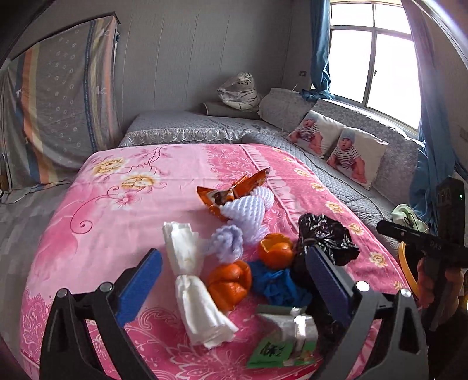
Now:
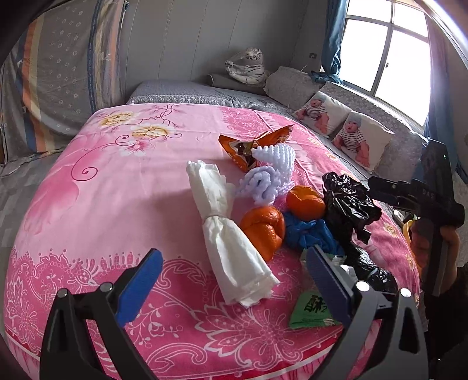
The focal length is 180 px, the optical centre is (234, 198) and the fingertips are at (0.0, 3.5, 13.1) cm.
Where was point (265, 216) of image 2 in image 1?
[225, 275]
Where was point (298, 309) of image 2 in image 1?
[257, 351]
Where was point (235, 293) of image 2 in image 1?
[198, 338]
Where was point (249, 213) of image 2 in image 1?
[213, 271]
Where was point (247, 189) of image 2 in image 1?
[211, 250]
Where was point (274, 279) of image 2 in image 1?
[232, 328]
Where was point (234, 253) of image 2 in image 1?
[197, 308]
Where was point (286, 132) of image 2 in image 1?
[263, 175]
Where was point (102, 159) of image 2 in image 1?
[96, 212]
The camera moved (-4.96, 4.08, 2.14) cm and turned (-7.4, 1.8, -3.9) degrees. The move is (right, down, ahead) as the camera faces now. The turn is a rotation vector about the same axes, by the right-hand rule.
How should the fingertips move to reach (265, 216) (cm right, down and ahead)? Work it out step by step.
Same point in image 1: (225, 275)
Lens distortion: small
With the camera's turn undone = (225, 275) rotated by (7.4, -1.8, 3.9) degrees = (216, 248)
Shift in x = 216 - 265 = -49 px
Pixels from centre = 216 - 234 = -18 px
Depth = (focal length × move right - pixels from centre × move ahead) / shift = (180 × (-4.96) - (-18) × 2.14) / (-49) = (-892.8 - (-38.52)) / (-49) = -854.28 / (-49) = 17.4 cm
Right of the camera = (x - centre x) × depth / focal length = (265 - 234) × 17.4 / 180 = 3.0 cm
Down from the camera = (y - centre y) × depth / focal length = (216 - 198) × 17.4 / 180 = 1.7 cm
Offset = (right, down, depth) - fingertips = (3.0, 1.7, 17.4) - (0.0, 3.5, 13.1) = (3.0, -1.8, 4.3) cm
Between the fingers? no
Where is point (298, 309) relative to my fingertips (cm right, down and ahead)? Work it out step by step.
Same point in image 1: (257, 351)
Lens distortion: too large to triangulate
Estimated depth ≈ 12.7 cm
Right of the camera ≈ 5.6 cm
Down from the camera ≈ 9.5 cm
Offset = (right, down, depth) - fingertips = (5.6, 9.5, 12.7) - (0.0, 3.5, 13.1) = (5.6, 6.0, -0.4) cm
Between the fingers? no
